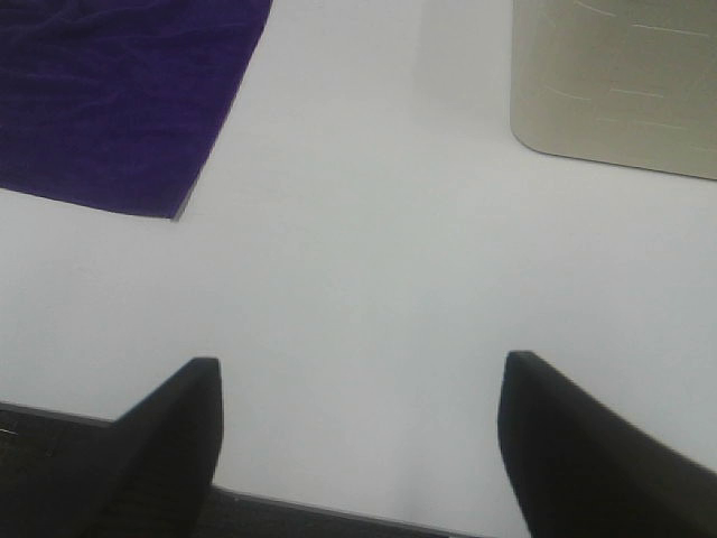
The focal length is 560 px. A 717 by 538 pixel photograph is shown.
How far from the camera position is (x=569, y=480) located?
88 mm

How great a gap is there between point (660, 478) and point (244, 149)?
41.4 centimetres

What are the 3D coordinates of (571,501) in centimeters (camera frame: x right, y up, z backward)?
(3.3, -3.9, -8.8)

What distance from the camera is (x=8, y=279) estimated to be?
1.225 ft

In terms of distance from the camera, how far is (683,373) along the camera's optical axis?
36.9 centimetres

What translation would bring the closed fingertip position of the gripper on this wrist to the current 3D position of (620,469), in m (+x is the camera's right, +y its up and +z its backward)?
(0.034, 0.002, 0.046)

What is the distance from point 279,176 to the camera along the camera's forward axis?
0.437 meters

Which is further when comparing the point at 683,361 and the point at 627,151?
the point at 627,151

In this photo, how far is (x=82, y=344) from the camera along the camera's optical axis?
13.88 inches

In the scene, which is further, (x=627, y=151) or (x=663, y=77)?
(x=627, y=151)

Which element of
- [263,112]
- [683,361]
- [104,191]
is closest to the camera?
[683,361]

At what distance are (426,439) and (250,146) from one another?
26.2 cm

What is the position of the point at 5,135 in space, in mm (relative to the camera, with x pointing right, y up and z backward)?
(-274, 89, -438)

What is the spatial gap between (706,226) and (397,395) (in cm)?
28.3

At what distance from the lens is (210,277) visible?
15.15 inches

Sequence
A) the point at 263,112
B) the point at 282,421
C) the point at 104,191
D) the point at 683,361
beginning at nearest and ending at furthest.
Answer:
1. the point at 282,421
2. the point at 683,361
3. the point at 104,191
4. the point at 263,112

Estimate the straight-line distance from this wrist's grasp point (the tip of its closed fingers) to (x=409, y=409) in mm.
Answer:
236

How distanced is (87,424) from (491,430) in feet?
0.779

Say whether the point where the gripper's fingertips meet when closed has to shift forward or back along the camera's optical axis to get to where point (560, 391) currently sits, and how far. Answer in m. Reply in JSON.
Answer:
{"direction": "back", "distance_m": 0.023}

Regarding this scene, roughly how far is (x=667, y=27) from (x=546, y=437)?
0.336 meters

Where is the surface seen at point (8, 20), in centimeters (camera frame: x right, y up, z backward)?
(-30.8, 20.2, -49.7)

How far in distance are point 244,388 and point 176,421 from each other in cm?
26.0

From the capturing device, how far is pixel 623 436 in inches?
3.29

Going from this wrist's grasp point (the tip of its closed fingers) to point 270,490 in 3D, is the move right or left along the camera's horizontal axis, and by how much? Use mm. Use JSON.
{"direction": "left", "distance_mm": 49}

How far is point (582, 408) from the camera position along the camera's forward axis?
9.2 cm

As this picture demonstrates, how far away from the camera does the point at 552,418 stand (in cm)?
9.4
